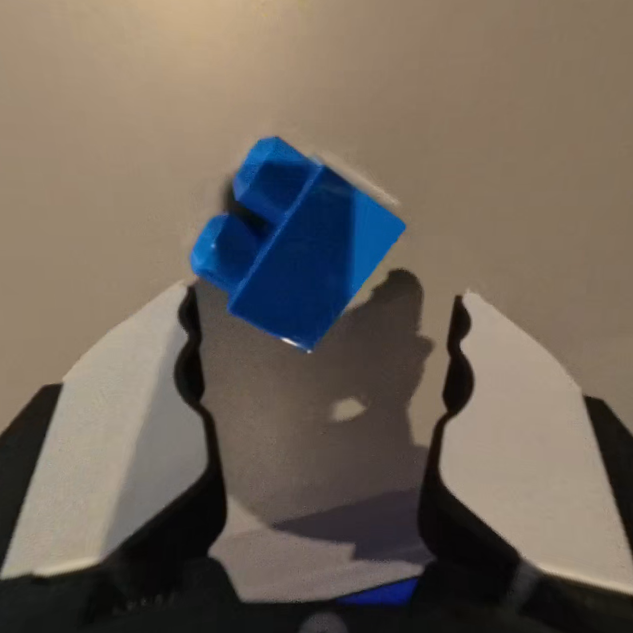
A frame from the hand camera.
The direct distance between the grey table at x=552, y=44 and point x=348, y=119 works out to 83 mm.
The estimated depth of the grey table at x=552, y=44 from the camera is 175 mm.
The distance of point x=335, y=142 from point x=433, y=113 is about 40 mm.
